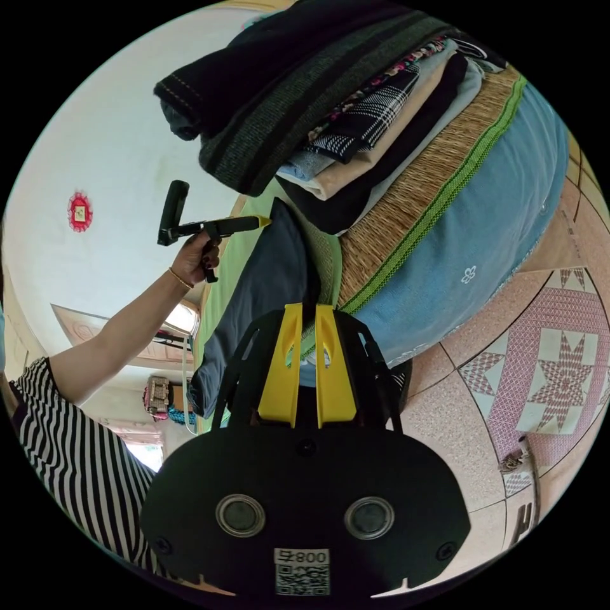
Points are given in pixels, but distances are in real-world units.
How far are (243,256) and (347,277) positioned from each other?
438 millimetres

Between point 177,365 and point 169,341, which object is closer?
point 169,341

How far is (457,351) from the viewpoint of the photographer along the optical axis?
0.447 metres

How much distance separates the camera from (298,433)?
4.8 cm

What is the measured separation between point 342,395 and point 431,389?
642mm

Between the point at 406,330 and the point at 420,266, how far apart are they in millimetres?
77

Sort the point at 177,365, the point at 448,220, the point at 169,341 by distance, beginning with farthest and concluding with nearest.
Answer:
the point at 177,365 → the point at 169,341 → the point at 448,220

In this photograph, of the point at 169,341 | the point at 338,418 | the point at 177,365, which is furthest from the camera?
the point at 177,365

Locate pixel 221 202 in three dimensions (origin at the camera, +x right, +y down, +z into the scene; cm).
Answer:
(-49.0, -63.5, 84.8)

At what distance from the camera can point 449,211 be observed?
0.100 m

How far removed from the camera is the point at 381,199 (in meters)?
0.150

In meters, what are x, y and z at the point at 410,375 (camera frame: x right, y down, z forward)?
(0.375, 0.226, 0.556)

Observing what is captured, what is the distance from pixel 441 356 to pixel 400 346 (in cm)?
44.7

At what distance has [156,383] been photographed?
2.010 meters

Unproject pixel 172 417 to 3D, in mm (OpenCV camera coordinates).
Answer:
(-2228, 1753, 2159)

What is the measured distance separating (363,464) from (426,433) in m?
0.706

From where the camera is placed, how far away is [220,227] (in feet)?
0.835

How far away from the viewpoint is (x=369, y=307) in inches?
6.38

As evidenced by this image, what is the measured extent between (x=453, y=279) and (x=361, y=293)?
0.317ft

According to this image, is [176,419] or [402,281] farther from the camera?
[176,419]

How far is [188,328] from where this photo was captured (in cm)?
137.5

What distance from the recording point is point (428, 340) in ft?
0.725

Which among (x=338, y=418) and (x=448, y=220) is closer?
(x=338, y=418)
